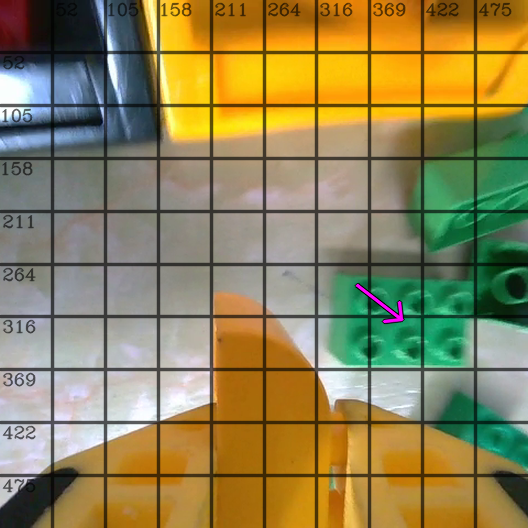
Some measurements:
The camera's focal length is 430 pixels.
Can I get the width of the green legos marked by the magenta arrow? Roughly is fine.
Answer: 3 cm
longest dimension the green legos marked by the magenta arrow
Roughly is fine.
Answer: 5 cm
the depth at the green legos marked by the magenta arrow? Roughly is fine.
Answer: 15 cm
